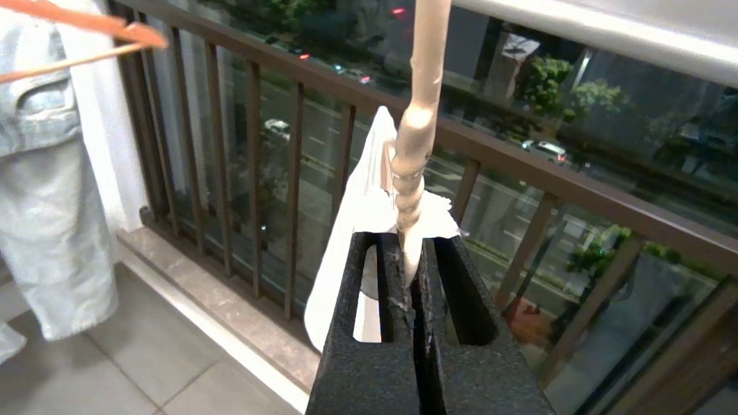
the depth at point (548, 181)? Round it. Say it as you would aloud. Sixty-three centimetres.
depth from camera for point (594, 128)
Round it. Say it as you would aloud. Sixty-four centimetres.
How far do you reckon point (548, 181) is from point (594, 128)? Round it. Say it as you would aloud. Ten centimetres.
